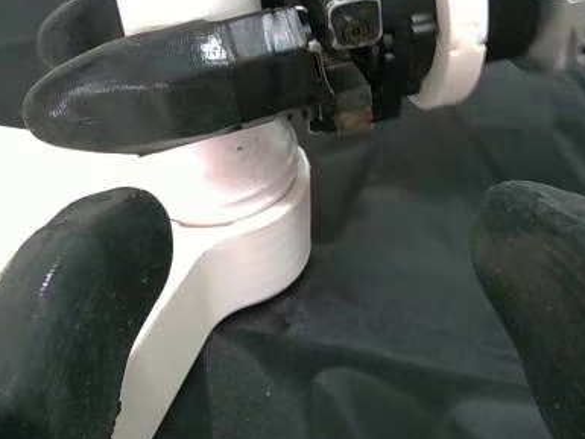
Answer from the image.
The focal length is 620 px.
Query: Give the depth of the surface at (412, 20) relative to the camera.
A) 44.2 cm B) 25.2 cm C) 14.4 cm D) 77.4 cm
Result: C
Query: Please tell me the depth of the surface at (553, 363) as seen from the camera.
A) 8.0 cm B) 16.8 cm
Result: A
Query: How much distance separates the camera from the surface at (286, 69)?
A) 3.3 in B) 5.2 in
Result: B
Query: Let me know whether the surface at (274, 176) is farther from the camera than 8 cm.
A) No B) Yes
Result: B
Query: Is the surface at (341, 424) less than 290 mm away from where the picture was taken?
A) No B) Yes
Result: B
